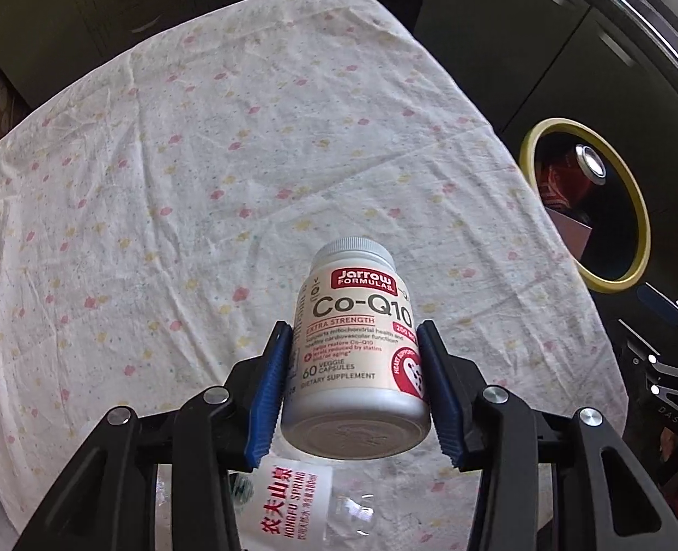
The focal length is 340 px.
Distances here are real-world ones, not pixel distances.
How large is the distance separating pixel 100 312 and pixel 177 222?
3.55 inches

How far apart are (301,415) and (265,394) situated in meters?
0.011

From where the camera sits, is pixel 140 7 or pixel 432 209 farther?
pixel 140 7

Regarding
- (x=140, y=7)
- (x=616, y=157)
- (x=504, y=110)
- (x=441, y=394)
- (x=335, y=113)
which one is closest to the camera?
(x=441, y=394)

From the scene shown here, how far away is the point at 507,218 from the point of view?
0.240 m

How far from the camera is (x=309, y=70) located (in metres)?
0.261

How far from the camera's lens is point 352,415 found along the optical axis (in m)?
0.080

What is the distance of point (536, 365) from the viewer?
21.3 cm

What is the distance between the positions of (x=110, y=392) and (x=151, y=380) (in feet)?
0.126

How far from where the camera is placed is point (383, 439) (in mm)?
90

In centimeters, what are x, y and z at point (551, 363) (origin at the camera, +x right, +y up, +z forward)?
(16.1, -7.0, 21.4)

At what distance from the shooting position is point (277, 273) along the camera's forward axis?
21.7cm

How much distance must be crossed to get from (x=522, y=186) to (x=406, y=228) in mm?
118

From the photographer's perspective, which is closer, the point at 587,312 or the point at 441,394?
the point at 441,394

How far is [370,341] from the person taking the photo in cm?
9.2

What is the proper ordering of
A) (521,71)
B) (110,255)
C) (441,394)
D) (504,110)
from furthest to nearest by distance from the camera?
(504,110)
(521,71)
(110,255)
(441,394)

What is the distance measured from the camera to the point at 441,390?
0.269 feet

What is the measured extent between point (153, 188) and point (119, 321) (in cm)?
10.3

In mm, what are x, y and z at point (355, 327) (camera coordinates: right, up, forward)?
(5, -15, 95)

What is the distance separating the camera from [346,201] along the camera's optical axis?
23.2 cm

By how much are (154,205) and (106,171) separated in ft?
0.224

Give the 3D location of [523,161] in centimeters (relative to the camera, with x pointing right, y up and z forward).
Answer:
(20.2, 12.2, 31.3)

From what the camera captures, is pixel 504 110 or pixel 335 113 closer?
pixel 335 113
